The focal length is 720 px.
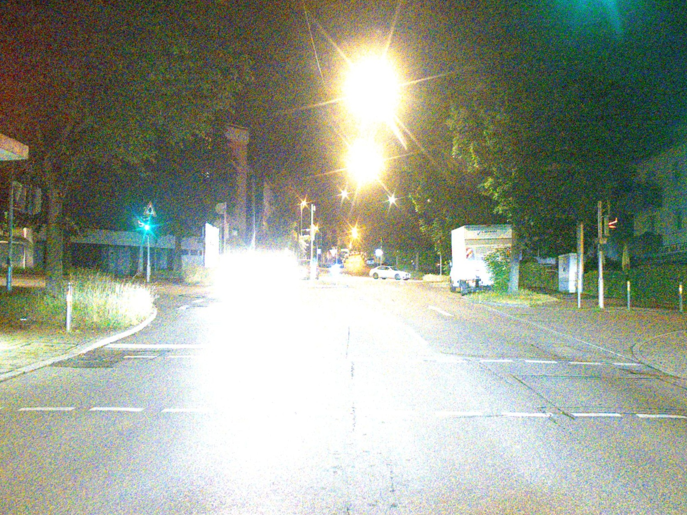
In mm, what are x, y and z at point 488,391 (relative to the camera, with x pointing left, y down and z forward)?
(-1745, 1531, 8605)

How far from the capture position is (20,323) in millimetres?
15600

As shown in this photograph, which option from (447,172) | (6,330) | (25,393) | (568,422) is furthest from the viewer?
(447,172)

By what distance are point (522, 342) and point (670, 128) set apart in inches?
1480

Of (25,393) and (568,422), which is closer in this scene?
(568,422)

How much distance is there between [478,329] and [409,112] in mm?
29204

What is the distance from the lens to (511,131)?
25111 millimetres

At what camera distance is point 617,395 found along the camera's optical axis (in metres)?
8.41

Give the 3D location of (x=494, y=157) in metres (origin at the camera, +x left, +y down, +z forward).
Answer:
(-5.70, -3.61, 26.98)

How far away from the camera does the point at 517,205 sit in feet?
93.4

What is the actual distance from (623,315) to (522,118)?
10035 mm

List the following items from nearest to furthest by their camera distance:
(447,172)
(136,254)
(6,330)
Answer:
(6,330) < (447,172) < (136,254)

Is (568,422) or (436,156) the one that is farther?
(436,156)

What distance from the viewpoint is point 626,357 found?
39.0 ft

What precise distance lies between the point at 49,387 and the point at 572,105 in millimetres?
20412

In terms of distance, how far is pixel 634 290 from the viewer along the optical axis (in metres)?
27.6

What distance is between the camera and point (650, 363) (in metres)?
11.2

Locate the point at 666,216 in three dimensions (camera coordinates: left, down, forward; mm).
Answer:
(-19502, -2359, 42777)

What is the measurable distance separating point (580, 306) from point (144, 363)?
54.1 feet

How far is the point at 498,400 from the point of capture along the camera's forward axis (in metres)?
8.01

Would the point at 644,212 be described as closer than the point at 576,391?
No

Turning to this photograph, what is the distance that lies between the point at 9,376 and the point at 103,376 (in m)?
1.12

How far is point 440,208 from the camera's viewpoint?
44750mm
